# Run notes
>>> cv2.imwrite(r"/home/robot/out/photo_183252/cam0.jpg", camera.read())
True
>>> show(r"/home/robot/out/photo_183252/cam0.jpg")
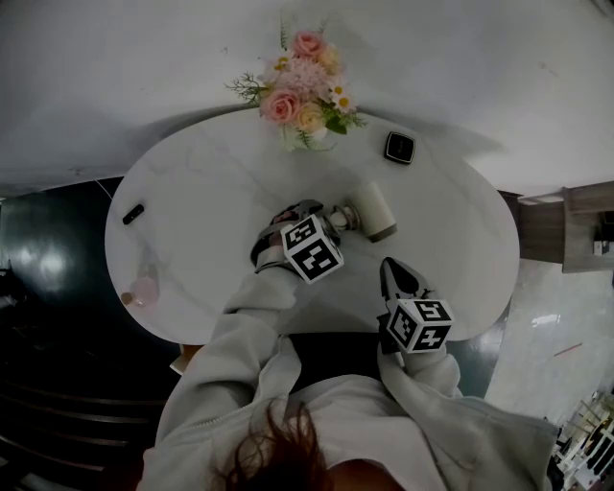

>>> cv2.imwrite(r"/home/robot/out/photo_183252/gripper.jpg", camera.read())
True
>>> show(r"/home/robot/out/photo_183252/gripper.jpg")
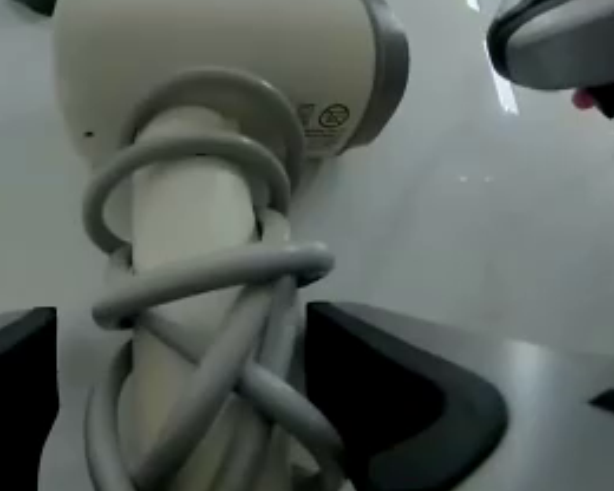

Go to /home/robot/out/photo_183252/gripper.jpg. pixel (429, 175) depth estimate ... 18.1 centimetres
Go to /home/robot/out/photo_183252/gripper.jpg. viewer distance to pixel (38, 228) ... 10.5 centimetres
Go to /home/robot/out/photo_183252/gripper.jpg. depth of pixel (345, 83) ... 10.1 centimetres
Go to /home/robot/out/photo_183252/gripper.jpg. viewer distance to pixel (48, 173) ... 11.2 centimetres
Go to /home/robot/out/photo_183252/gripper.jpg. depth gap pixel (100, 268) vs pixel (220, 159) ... 3.0 centimetres
